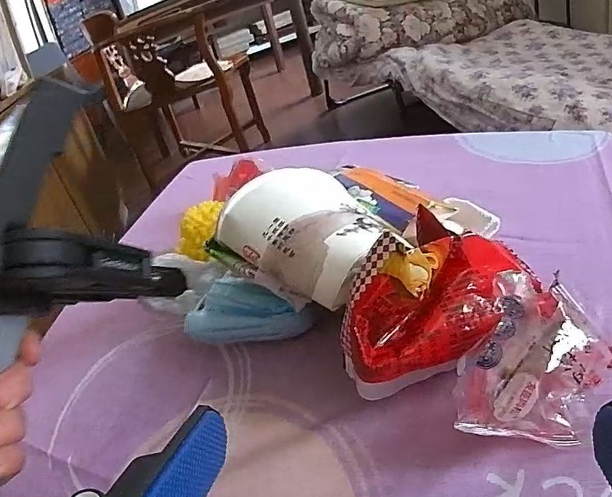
**Question:** Am I right that the point at (x=375, y=249) is closer to the camera than the point at (x=512, y=396), or not?
**Answer:** No

**Question:** Is the point at (x=589, y=34) further away from the camera than the point at (x=531, y=434)?
**Answer:** Yes

**Question:** What's the distance from my viewpoint to the point at (x=435, y=234)?
**Answer:** ~219 mm

**Question:** Compare the point at (x=413, y=293) with the point at (x=269, y=22): which one is closer to the camera?
**Answer:** The point at (x=413, y=293)

